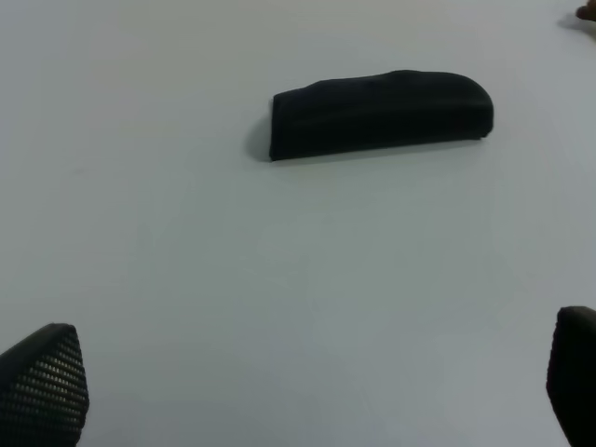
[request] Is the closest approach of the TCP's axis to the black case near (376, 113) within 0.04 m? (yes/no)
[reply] No
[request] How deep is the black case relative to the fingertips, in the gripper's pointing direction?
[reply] 0.338 m
